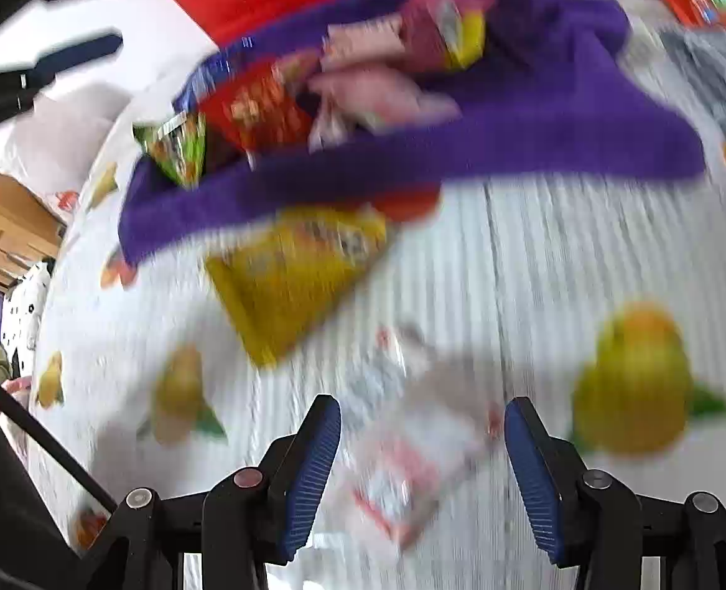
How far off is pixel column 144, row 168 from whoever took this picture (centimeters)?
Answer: The depth is 26.4 centimeters.
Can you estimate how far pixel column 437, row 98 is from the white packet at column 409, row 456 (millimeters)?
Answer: About 189 millimeters, straight-line.
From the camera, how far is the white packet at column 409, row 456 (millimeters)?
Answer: Looks like 141 millimeters.
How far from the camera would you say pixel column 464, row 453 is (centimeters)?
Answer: Depth: 13.4 centimeters.
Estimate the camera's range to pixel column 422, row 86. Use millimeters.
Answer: 209 millimeters from the camera.
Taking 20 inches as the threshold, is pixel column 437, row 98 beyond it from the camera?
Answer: No
